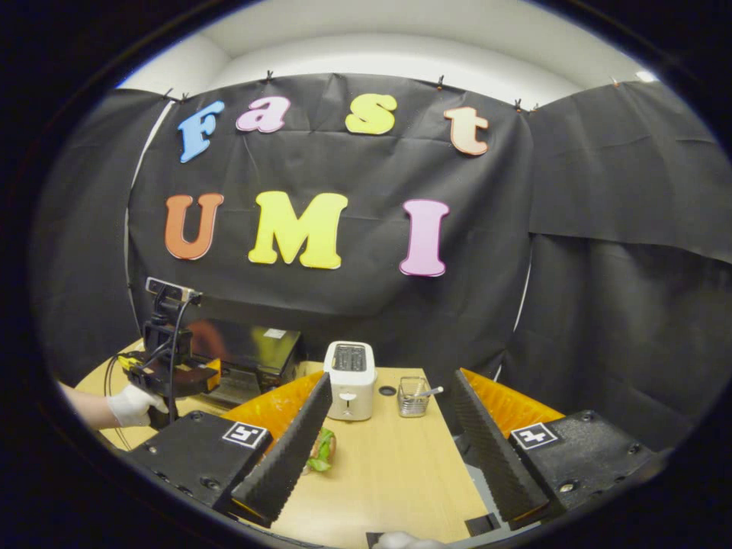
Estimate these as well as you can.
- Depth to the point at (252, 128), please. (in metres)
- 0.764 m
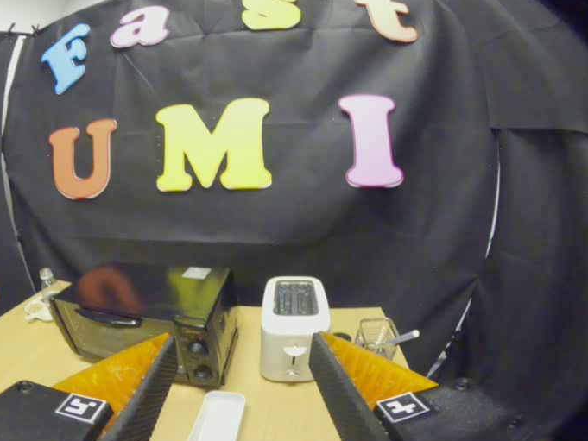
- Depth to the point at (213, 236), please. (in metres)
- 0.796 m
